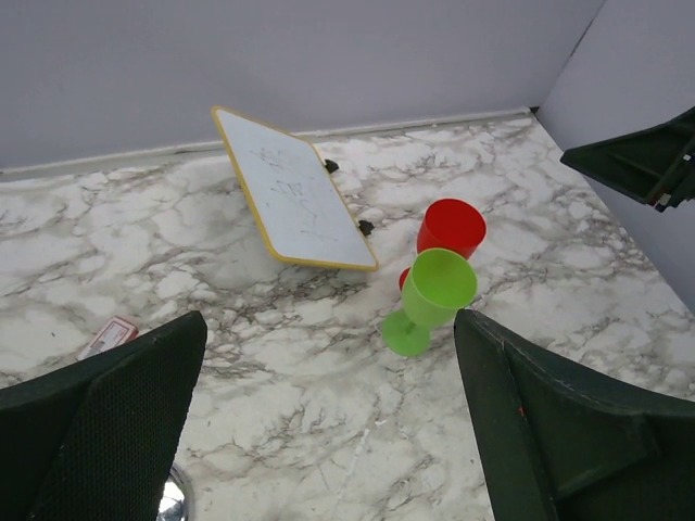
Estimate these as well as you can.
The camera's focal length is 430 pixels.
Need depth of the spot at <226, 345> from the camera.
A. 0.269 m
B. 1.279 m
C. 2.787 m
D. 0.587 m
D. 0.587 m
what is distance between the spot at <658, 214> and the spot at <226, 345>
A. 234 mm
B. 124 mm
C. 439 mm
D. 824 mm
D. 824 mm
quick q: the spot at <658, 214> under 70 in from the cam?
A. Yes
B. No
A. Yes
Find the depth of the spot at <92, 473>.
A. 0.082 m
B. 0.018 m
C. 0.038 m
A. 0.082 m
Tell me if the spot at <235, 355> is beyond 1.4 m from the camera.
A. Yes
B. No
B. No
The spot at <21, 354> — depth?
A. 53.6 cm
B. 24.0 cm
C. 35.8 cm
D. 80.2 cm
A. 53.6 cm
